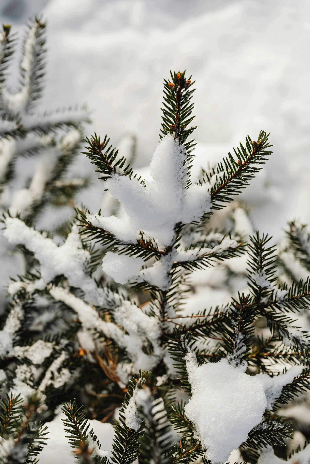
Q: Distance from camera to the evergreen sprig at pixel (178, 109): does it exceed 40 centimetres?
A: No
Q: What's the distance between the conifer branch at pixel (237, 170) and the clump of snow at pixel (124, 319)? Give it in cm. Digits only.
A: 22.9
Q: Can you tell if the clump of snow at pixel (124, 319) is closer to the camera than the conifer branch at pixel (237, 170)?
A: No
